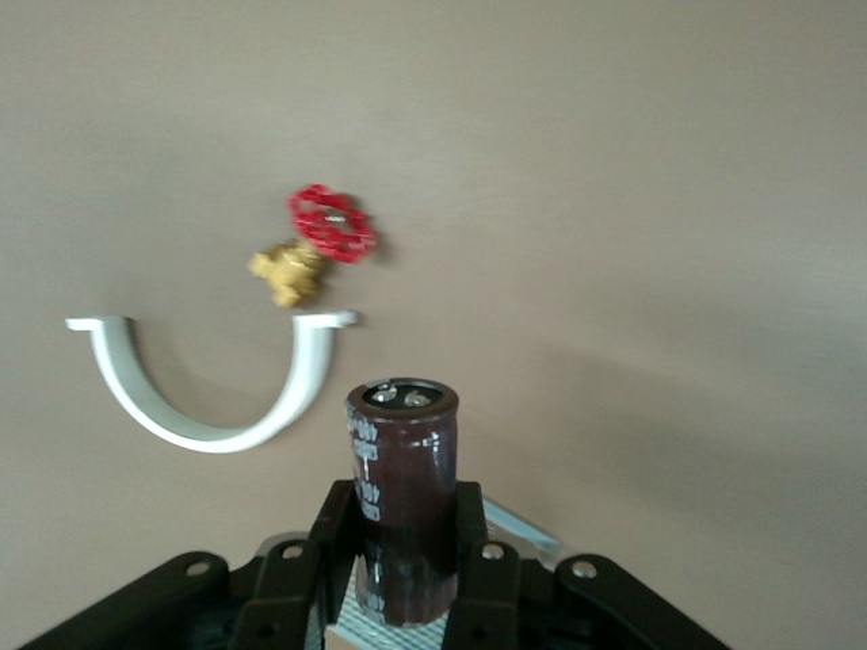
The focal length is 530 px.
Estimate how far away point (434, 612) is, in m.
0.141
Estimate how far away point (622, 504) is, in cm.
31.3
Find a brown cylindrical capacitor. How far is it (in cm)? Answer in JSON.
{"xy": [403, 494], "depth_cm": 13.0}
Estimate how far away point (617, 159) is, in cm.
28.1
